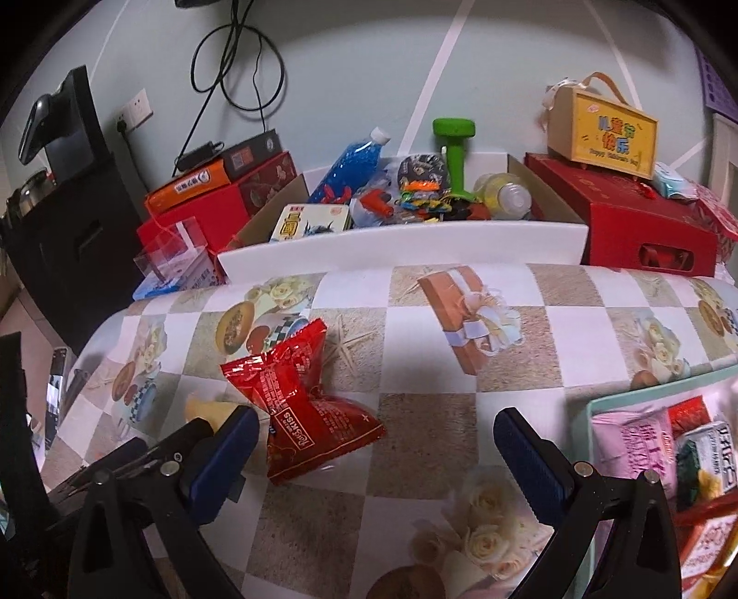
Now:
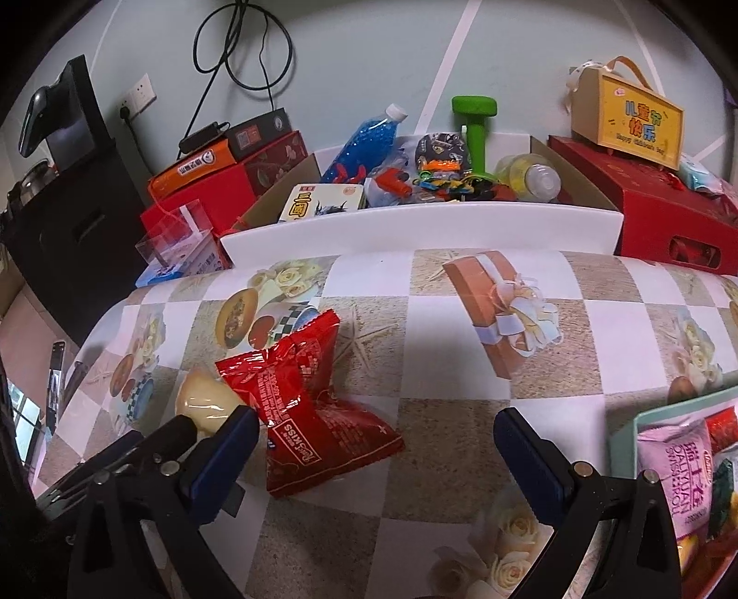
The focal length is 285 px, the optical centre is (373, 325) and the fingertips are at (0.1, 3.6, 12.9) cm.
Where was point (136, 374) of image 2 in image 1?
[138, 380]
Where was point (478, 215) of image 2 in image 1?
[452, 234]
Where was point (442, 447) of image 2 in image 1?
[417, 433]
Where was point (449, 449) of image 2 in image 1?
[423, 436]
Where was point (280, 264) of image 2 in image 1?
[274, 279]
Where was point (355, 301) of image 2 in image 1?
[340, 311]
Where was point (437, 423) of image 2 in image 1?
[412, 413]
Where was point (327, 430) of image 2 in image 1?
[319, 417]
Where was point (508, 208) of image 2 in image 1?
[480, 227]
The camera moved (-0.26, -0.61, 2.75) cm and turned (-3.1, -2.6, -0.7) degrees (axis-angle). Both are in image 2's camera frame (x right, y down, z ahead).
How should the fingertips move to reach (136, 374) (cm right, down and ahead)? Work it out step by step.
Match in image 1: (138, 380)
Lens distortion: large, but it mostly cancels out here
With the camera's turn undone = (138, 380) rotated by (3.1, 2.6, 0.7) degrees = (160, 360)
Parallax in x = 160 - 136 = 24 px
Pixels from centre = 160 - 373 = -213 px
Depth = (focal length * move right - pixels from centre * move ahead) / parallax = (285 * (-0.26) - (-213) * 2.75) / 24 = (-74.1 - (-585.75)) / 24 = 511.65 / 24 = 21.3 cm
Right of the camera: about -24.3 cm
Down from the camera: about 5.1 cm
Offset = (right, down, depth) - fingertips = (-24.3, 5.1, 21.3) - (0.1, 3.6, 12.9) = (-24.4, 1.5, 8.4) cm
Between the fingers? no
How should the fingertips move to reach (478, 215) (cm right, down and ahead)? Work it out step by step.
Match in image 1: (452, 234)
Lens distortion: too large to triangulate
Depth: about 20.4 cm
Right of the camera: about 8.3 cm
Down from the camera: about -8.7 cm
Offset = (right, down, depth) - fingertips = (8.3, -8.7, 20.4) - (0.1, 3.6, 12.9) = (8.2, -12.3, 7.5) cm
Between the fingers? no
